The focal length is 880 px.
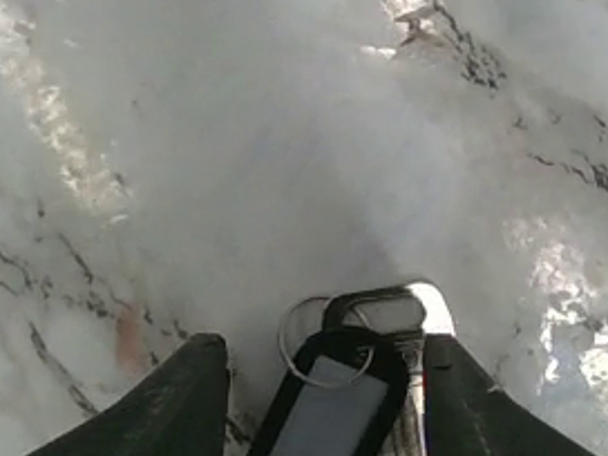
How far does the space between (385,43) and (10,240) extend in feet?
0.252

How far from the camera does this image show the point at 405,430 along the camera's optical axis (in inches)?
6.45

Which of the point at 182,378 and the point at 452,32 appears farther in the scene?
the point at 452,32

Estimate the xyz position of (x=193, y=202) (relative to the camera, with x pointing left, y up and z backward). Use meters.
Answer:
(0.020, 0.005, -0.161)

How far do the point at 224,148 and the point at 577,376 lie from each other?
0.256 ft

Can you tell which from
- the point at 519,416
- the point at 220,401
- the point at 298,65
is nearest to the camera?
the point at 519,416

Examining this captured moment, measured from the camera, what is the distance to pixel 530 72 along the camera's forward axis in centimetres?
15.5

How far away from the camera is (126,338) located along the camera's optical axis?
0.164 metres

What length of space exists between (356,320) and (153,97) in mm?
55

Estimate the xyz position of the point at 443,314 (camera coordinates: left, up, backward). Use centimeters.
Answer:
(-2.6, -1.6, -16.1)

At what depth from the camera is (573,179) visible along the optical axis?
0.516 ft

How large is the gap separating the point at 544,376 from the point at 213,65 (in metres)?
0.083

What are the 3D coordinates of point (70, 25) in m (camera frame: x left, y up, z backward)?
(0.041, 0.036, -0.158)

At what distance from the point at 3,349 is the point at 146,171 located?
0.141 feet

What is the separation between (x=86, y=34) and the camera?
158 millimetres

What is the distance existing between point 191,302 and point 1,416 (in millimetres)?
42

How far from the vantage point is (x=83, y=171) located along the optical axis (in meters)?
0.161

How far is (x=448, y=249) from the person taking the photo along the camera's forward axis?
6.29 inches

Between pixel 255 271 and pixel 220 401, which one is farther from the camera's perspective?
pixel 255 271

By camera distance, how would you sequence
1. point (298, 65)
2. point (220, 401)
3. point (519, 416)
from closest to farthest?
point (519, 416)
point (220, 401)
point (298, 65)

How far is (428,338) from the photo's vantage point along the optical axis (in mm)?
148

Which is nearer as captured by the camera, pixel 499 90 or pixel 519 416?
pixel 519 416

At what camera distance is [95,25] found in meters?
0.158
